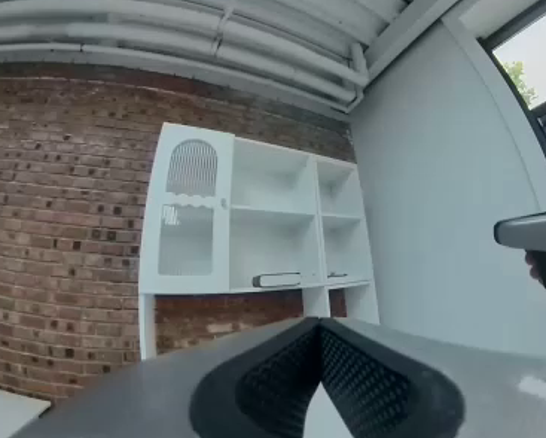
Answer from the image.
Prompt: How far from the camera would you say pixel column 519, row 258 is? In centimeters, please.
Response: 57.7 centimeters.

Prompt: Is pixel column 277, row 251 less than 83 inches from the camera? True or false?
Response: True.

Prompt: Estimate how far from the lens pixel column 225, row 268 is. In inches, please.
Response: 31.3 inches.

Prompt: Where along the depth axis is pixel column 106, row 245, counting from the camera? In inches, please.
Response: 37.8 inches.

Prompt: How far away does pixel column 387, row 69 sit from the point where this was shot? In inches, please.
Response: 51.2 inches.

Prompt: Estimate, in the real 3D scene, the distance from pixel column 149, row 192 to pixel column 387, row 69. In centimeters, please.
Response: 169.4 centimeters.

